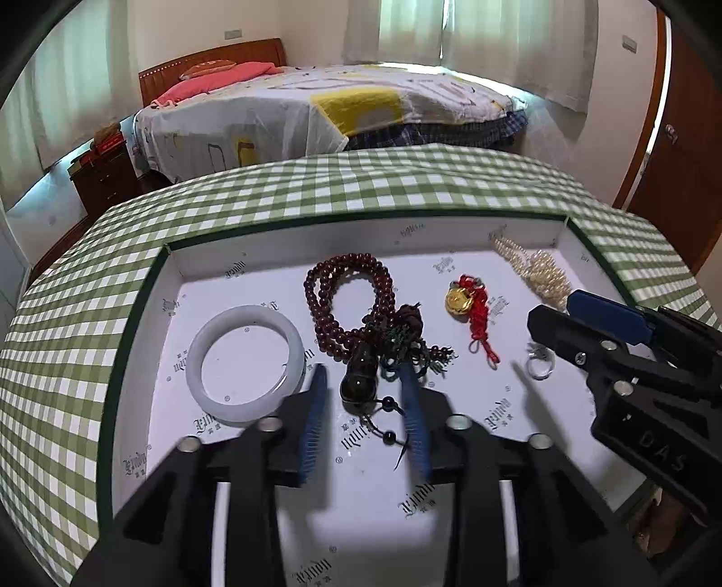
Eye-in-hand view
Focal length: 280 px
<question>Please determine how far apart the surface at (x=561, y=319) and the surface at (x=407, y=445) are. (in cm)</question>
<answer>Approximately 9.1 cm.</answer>
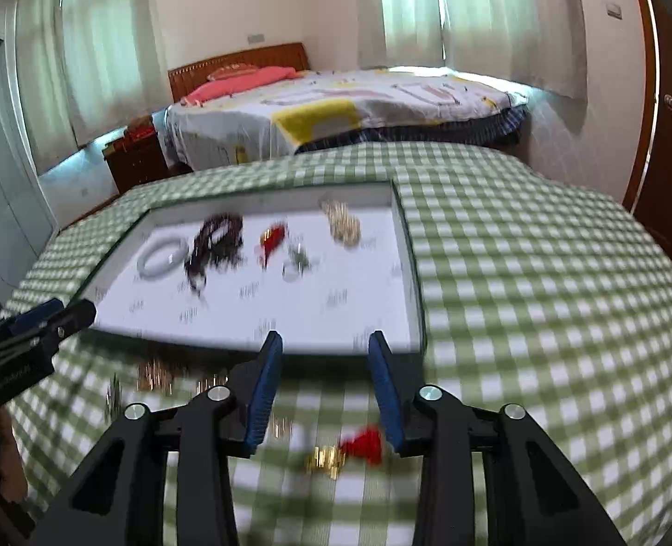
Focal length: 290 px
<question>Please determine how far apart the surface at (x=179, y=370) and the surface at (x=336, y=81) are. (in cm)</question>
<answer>Approximately 135.8 cm.</answer>
